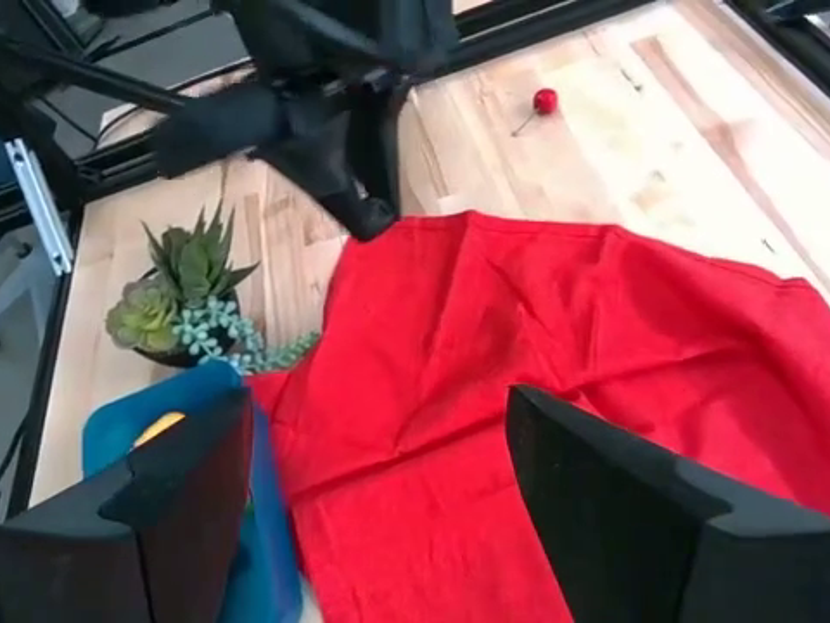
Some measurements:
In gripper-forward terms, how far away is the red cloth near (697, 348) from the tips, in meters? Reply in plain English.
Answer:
Looks like 0.240 m.
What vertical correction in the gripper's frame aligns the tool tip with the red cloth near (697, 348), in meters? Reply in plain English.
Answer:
You'd move 0.096 m down.
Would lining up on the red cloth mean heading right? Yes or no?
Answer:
yes
